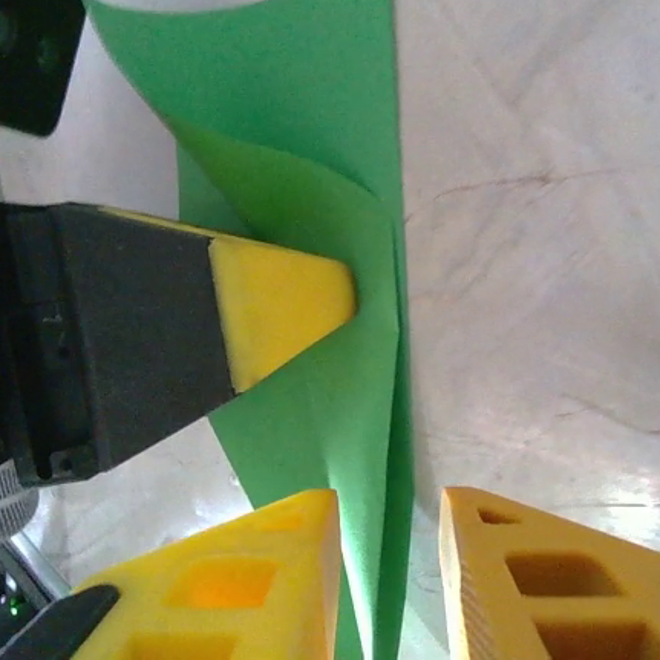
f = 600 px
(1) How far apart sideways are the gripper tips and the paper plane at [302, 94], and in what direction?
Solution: left 2.2 centimetres
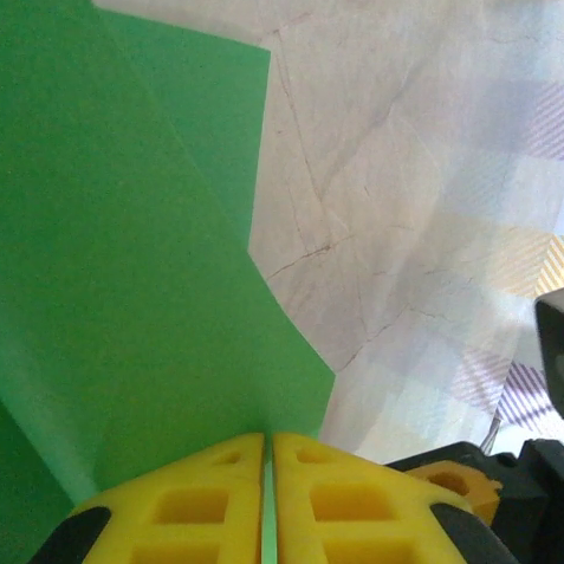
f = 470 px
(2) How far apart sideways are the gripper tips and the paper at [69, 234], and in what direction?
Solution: left 2.5 centimetres
